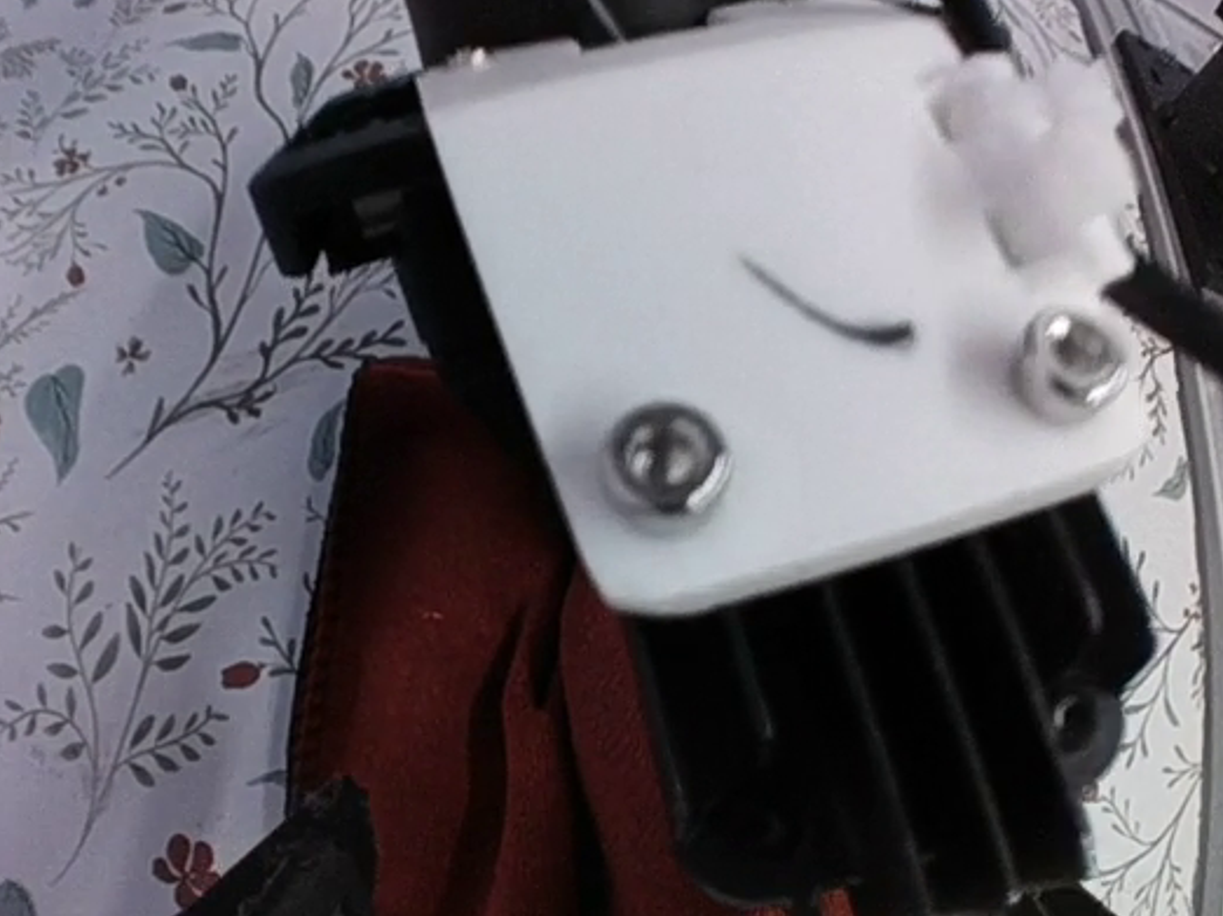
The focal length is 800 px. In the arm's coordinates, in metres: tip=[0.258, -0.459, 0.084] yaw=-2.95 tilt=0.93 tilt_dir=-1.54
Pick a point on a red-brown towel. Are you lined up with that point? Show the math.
Red-brown towel: at (467, 682)
Spot straight below the gripper: (574, 817)
Error right in the picture ≈ -0.025 m
Error up in the picture ≈ 0.028 m
Picture right, in the arm's axes = (cos(yaw), sin(yaw)) = (cos(-2.95), sin(-2.95)) = (-0.982, -0.190)
Picture up, in the arm's axes = (-sin(yaw), cos(yaw)) = (0.190, -0.982)
Move = error right · picture right + error up · picture up = -0.025 · (-0.982, -0.190) + 0.028 · (0.190, -0.982) = (0.030, -0.023) m
New position = tip + move = (0.258, -0.459) + (0.030, -0.023) = (0.288, -0.482) m
Distance to move = √(0.030² + (-0.023)²) = 0.038 m
Lined up (within 0.02 m)? 0.038 ≥ 0.02, so no
